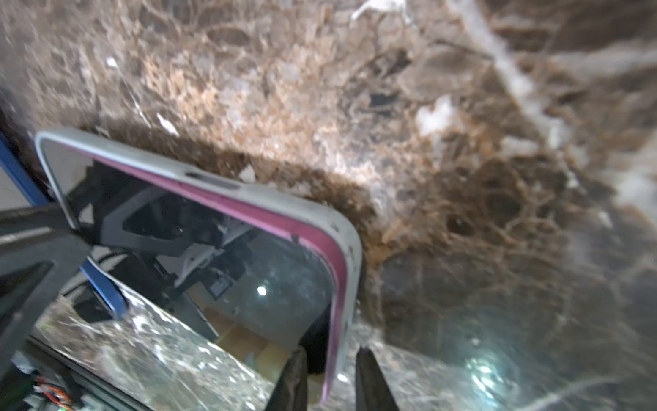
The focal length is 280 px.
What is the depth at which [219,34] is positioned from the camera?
8.0cm

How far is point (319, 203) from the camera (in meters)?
0.088

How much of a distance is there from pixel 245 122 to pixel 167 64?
0.106 feet

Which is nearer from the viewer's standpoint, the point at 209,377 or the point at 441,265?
the point at 441,265

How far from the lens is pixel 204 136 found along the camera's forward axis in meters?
0.097

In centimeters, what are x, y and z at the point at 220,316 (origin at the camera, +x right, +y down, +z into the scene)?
(-4.7, 4.5, 12.5)

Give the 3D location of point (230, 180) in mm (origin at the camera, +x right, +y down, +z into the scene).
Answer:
(-34, -8, 100)

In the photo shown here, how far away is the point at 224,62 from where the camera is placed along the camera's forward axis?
8.2cm

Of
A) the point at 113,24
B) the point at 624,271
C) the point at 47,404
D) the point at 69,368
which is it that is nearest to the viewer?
the point at 624,271

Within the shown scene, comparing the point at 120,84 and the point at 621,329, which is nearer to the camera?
the point at 621,329

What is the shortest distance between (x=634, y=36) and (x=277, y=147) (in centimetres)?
7.9

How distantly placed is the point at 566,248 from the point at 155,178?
11.8cm

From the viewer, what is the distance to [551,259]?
0.067 metres

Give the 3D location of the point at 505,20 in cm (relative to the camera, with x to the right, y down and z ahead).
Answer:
(3.4, -3.3, 5.3)

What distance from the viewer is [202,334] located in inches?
5.33

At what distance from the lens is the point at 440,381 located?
98mm

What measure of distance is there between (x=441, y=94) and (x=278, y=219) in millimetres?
51

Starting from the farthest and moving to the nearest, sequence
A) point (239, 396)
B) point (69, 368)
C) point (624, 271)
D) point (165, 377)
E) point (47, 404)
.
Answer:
point (47, 404) > point (69, 368) > point (165, 377) > point (239, 396) > point (624, 271)

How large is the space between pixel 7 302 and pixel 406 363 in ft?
0.599

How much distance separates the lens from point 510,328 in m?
0.079

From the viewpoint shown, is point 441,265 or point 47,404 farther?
point 47,404

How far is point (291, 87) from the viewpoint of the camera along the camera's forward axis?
7.7 cm

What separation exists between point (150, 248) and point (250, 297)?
0.054 metres
